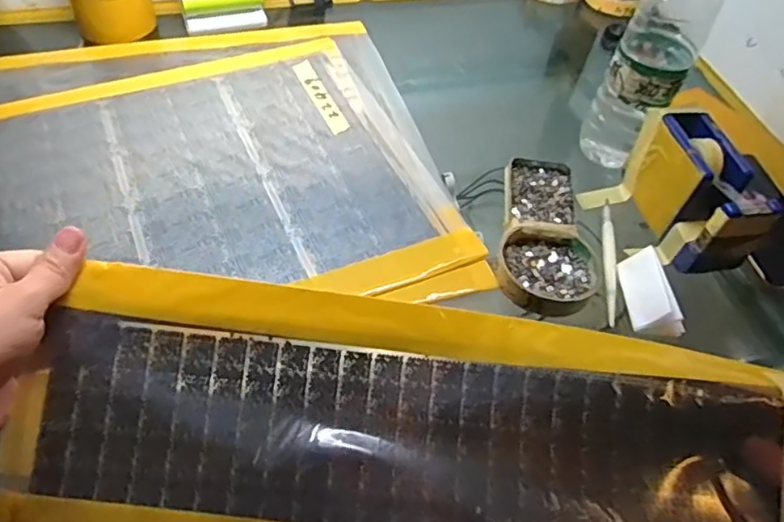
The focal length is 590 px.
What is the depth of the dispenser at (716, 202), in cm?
49.9
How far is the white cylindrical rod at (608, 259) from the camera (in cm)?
49.9
